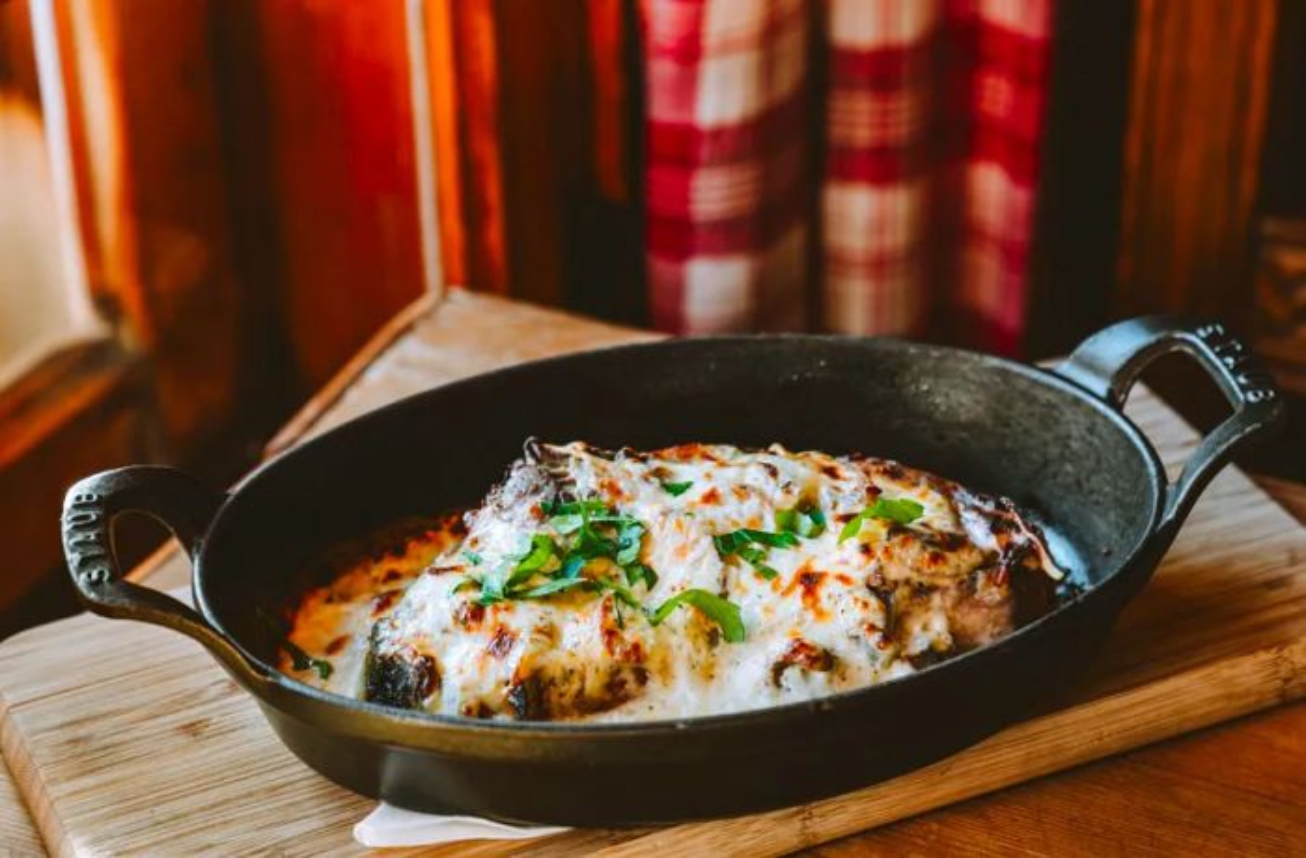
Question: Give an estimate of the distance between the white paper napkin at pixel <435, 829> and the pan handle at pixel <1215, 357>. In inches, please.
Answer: around 9.3 in

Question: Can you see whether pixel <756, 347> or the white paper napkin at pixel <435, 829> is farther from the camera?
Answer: pixel <756, 347>

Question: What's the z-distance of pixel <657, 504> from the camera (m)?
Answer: around 0.637 m

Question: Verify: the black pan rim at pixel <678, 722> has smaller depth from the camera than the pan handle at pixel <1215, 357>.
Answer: yes

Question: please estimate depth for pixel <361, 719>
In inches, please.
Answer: around 21.7 in

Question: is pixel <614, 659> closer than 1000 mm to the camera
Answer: yes

